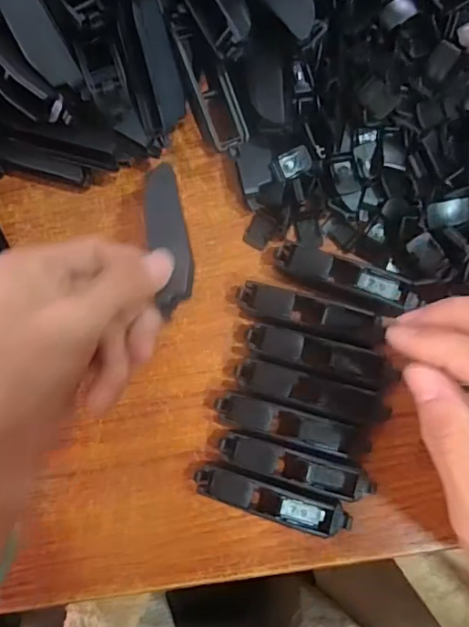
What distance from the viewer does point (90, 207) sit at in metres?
0.28

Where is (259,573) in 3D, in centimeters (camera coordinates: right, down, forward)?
(1.2, 12.8, 25.8)

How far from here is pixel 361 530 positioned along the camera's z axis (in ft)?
0.85

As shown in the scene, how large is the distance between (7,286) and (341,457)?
16.6 cm

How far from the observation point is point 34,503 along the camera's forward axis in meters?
0.26

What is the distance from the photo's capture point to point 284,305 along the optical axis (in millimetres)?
258

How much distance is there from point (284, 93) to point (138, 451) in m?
0.19

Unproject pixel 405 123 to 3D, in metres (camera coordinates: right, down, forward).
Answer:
(0.081, -0.091, 0.252)

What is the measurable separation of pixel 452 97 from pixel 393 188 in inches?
1.98

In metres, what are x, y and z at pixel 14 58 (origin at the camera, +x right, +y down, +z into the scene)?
(-0.102, -0.118, 0.232)

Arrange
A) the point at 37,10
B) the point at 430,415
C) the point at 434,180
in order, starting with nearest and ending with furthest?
1. the point at 430,415
2. the point at 37,10
3. the point at 434,180

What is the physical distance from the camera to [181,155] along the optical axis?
0.28 meters

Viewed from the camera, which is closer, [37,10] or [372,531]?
[37,10]

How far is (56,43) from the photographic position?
0.752ft

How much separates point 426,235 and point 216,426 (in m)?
0.14

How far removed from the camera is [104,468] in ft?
0.87

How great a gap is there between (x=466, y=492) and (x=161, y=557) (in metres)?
0.16

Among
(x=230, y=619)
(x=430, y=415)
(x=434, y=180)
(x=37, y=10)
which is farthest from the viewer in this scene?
(x=230, y=619)

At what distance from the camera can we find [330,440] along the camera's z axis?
248 mm

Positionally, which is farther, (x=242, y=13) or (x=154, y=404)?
(x=154, y=404)

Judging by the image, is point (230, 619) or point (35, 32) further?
point (230, 619)

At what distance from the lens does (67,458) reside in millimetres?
267

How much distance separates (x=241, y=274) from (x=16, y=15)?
0.16 metres
